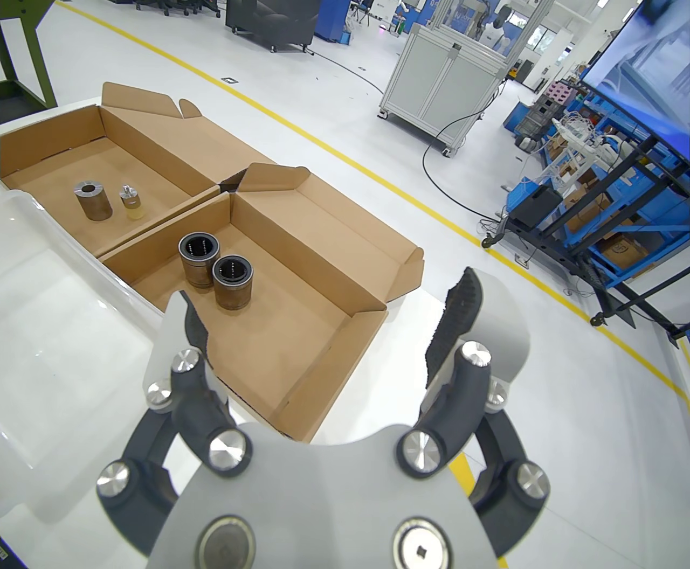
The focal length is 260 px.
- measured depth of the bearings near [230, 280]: 1.1ft
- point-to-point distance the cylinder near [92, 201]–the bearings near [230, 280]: 0.9ft
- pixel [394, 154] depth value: 7.6ft
